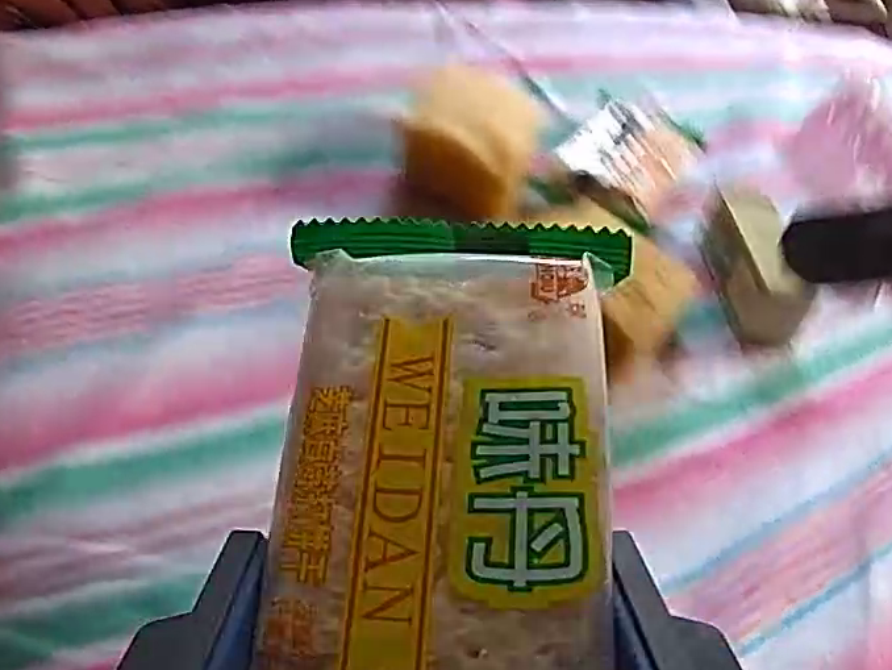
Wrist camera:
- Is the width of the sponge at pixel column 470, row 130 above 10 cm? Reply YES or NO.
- NO
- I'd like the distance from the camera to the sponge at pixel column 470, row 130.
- Approx. 33.9 cm
